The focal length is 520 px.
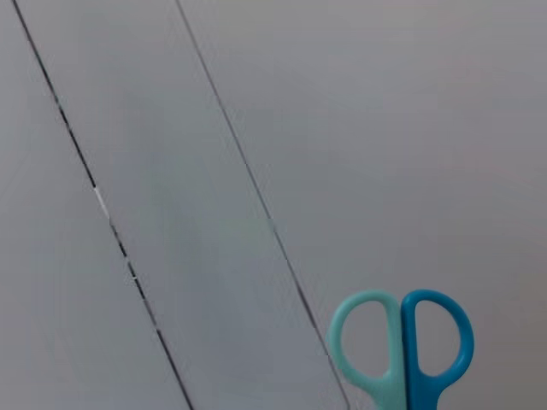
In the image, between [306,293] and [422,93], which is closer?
[422,93]

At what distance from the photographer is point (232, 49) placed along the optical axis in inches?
19.63

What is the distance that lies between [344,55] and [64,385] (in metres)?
0.649

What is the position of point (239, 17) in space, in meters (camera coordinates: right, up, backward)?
(-0.036, 0.173, -0.476)

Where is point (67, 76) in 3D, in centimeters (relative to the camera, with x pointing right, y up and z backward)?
(-31.5, 19.3, -77.5)

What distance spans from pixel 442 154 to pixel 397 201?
0.058 meters

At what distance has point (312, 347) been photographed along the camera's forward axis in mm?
577

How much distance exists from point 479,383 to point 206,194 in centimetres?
35.7

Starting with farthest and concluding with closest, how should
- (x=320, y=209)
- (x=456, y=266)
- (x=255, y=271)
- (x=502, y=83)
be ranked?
(x=255, y=271)
(x=320, y=209)
(x=456, y=266)
(x=502, y=83)

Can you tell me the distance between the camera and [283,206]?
528 mm

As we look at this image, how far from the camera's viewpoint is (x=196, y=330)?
2.534ft

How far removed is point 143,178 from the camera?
2.370ft

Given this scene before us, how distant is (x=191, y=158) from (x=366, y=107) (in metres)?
0.269

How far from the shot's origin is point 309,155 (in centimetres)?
47.5

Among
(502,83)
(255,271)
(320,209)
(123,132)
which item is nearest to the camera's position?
(502,83)

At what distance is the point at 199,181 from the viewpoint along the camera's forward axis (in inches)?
24.52

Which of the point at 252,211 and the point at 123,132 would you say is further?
the point at 123,132

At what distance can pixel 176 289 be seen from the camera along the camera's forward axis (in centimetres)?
77.2

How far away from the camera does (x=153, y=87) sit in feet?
2.042

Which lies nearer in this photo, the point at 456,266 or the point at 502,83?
the point at 502,83

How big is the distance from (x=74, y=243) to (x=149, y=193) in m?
0.175

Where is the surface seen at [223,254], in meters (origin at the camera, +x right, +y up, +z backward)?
(-0.069, -0.061, -0.643)

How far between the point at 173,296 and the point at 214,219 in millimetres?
214
